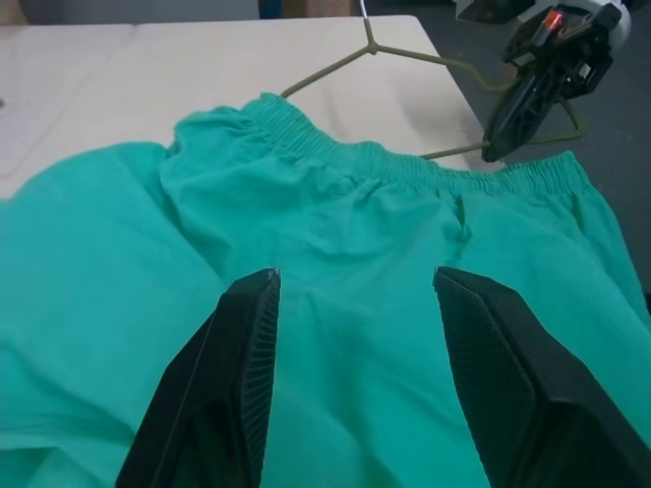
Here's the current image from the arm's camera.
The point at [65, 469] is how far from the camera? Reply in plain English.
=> Looks like 5.2 inches.
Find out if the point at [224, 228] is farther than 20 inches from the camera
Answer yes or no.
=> no
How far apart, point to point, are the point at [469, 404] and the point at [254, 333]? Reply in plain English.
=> Somewhere around 1.9 inches.
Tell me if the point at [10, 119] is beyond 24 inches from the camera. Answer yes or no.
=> no
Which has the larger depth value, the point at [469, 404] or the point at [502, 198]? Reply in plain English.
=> The point at [502, 198], I'd say.
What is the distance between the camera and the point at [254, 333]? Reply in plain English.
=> Maybe 2.8 inches.
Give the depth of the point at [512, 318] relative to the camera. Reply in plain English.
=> Its depth is about 2.8 inches.
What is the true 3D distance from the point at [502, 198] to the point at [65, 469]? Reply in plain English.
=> That's roughly 9.3 inches.
